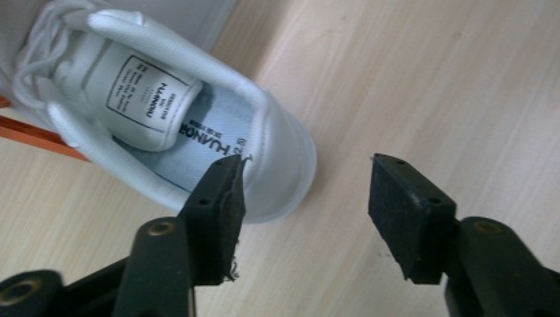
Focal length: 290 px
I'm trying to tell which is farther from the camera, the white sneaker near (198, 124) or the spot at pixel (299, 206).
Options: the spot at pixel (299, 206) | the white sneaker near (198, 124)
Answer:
the spot at pixel (299, 206)
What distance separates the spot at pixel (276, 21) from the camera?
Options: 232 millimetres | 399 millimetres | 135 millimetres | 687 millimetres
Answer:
232 millimetres
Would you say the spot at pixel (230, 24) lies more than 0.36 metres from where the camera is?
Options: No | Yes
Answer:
No
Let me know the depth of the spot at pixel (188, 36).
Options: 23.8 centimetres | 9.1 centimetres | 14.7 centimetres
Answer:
23.8 centimetres
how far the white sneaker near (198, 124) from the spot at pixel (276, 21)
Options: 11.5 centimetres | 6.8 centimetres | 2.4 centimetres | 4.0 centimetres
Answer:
11.5 centimetres
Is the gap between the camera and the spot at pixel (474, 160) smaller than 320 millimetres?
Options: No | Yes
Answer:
Yes
